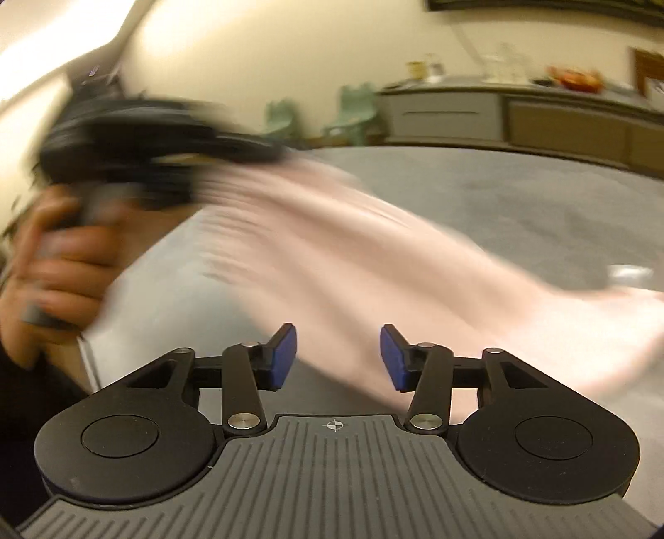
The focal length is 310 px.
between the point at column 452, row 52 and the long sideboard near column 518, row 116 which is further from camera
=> the point at column 452, row 52
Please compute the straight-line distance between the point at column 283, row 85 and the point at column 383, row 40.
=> 0.90 metres
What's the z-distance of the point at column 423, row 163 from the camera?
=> 0.49 metres
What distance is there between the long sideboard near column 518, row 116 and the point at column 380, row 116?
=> 0.91 metres
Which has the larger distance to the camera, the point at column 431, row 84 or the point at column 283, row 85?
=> the point at column 283, row 85
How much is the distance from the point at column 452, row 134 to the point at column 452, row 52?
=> 0.51 metres
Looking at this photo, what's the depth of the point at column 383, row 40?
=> 1.41 metres
